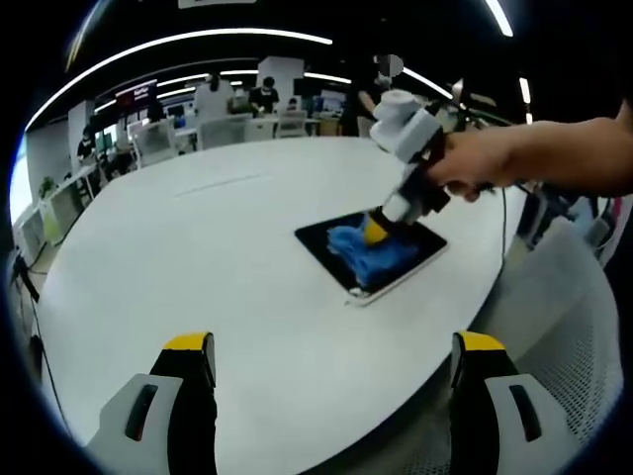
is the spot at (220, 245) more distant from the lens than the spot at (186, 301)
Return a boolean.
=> True
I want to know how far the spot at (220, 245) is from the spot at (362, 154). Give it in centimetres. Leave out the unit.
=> 77.8
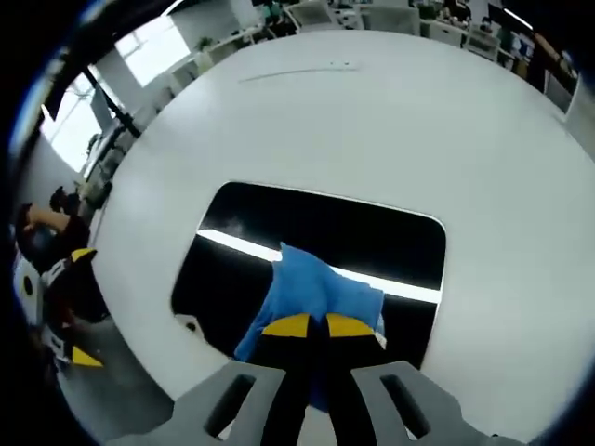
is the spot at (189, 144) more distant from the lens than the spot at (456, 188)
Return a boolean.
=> True
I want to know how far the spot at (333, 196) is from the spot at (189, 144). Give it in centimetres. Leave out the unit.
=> 29.1
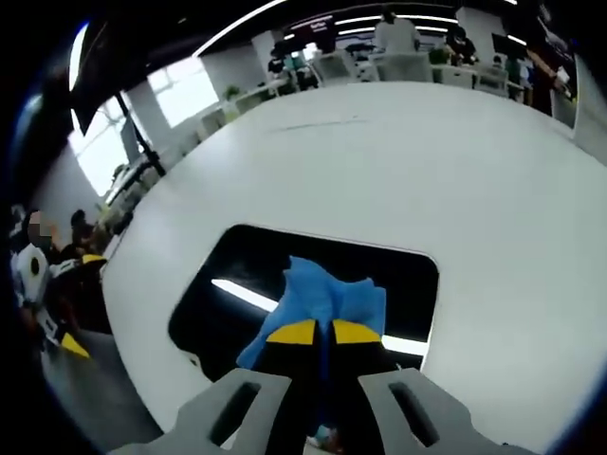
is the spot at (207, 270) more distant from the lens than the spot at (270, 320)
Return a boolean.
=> True
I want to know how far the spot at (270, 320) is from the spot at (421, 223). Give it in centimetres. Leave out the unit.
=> 15.3
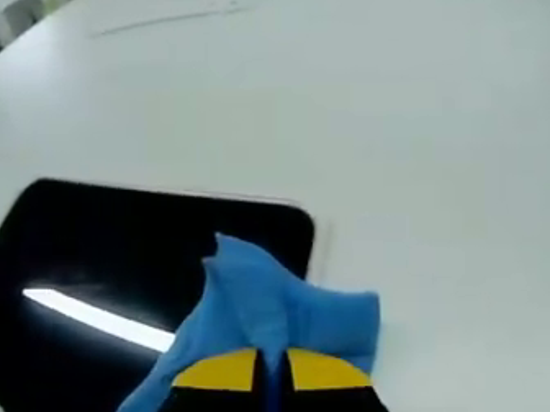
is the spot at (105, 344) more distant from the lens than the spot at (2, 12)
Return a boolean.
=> False
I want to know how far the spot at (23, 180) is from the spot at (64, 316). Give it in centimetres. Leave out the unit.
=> 15.8
